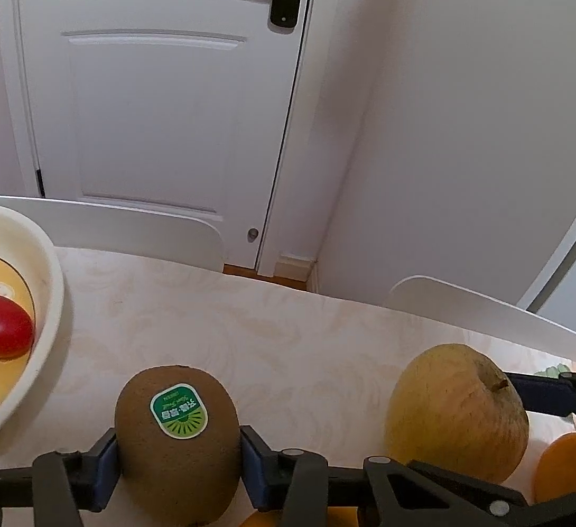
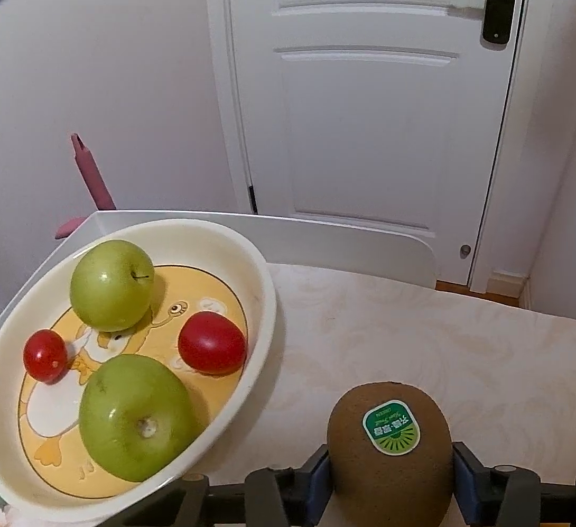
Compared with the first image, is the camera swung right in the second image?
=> no
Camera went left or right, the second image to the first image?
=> right
